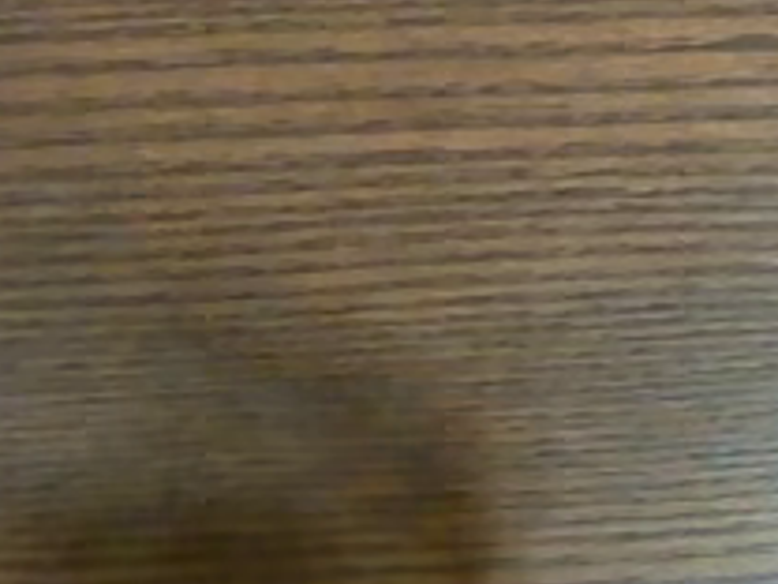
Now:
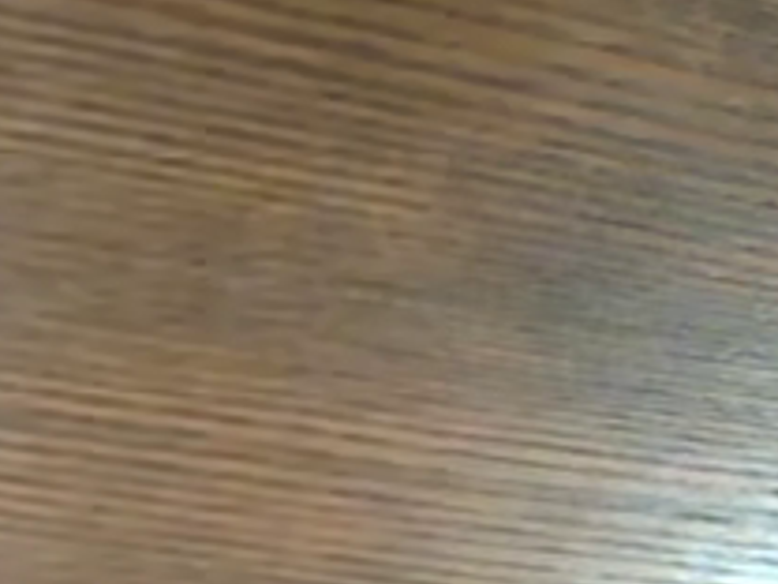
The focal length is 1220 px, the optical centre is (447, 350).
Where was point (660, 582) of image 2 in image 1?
out of view
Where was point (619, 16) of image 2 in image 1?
out of view
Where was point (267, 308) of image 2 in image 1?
out of view
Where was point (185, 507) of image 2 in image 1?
out of view
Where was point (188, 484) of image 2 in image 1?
out of view
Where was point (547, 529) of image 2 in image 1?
out of view
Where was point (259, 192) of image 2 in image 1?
out of view
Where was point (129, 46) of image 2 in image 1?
out of view
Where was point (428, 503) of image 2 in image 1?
out of view
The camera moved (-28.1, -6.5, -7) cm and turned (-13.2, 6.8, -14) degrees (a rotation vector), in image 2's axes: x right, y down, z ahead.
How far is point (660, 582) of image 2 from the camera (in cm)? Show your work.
In image 1: out of view, so can't triangulate
Estimated depth ≈ 15.1 cm
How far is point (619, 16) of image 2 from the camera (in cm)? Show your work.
In image 1: out of view, so can't triangulate
Estimated depth ≈ 12.2 cm
